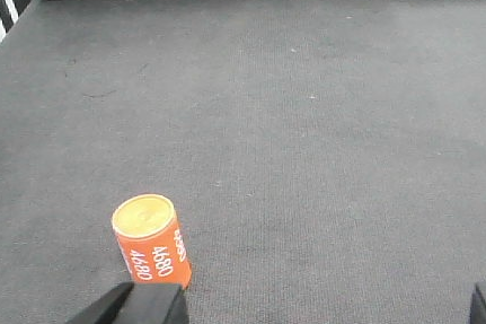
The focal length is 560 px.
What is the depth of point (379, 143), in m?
0.594
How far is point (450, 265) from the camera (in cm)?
47.1
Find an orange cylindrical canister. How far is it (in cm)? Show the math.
Location: (147, 227)
Endpoints: (123, 253), (182, 235)
Size in the image = √((182 - 123)² + (253 - 235)²) = 62 px
Real size ≈ 4.2 cm
Distance from the camera = focal length · real size / size in the image = 560 · 4.2 / 62 = 37.9 cm
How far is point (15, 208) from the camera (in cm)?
51.3
